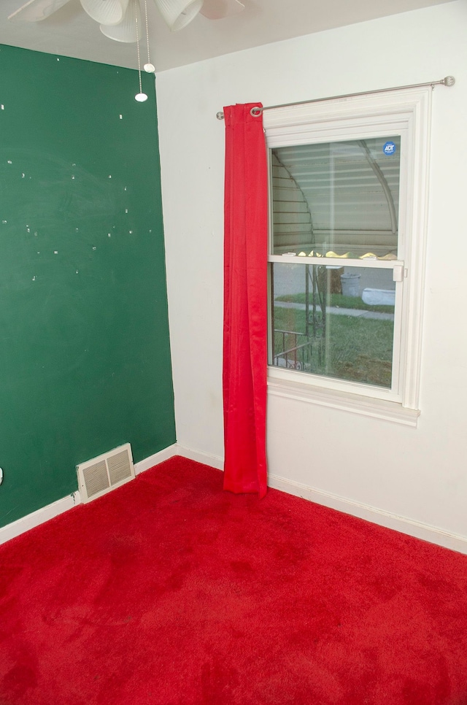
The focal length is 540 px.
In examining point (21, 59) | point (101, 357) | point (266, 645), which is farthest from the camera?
point (101, 357)

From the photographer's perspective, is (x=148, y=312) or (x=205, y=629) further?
(x=148, y=312)

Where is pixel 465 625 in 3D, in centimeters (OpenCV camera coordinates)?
(92, 108, 216)

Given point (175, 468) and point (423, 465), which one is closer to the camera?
point (423, 465)

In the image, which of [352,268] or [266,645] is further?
[352,268]

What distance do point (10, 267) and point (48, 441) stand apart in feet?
3.07

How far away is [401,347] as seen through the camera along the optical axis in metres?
2.61

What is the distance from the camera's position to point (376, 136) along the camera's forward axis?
252cm

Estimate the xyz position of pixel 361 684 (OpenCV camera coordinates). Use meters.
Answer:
(0.45, 1.17, 1.91)

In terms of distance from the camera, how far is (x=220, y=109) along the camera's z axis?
294 centimetres

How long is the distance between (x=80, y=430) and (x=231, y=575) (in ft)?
3.87

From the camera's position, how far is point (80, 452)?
121 inches

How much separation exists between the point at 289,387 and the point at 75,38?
6.48ft

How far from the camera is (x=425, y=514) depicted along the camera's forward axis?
8.75 ft

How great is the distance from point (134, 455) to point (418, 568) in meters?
1.77

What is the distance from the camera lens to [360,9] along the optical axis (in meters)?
2.23

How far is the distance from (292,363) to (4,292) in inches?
61.3

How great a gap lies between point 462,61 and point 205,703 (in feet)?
8.51

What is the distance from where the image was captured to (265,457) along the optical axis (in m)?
3.10

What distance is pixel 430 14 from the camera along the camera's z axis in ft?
7.25

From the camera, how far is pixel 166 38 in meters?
2.50

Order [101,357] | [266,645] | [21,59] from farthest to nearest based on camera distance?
[101,357] → [21,59] → [266,645]

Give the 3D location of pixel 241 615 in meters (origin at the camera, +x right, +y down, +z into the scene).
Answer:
(0.03, 1.08, 2.24)
